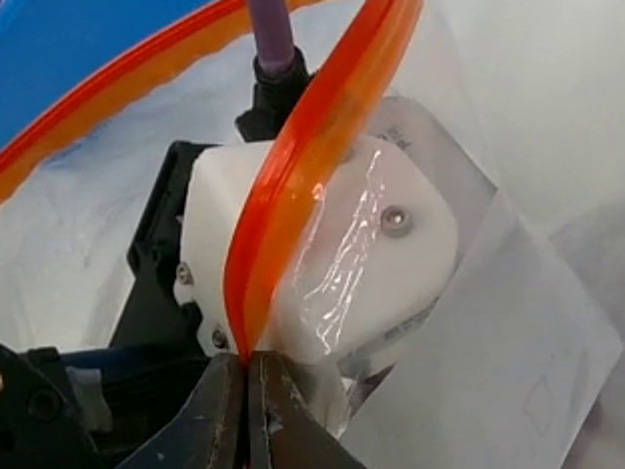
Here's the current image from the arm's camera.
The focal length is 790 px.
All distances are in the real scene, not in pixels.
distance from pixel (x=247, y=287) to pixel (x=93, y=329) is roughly 35 centimeters
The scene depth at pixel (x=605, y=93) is 33 centimeters.
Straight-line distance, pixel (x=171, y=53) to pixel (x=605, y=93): 22 centimeters.
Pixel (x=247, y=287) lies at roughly 13 centimeters from the camera.
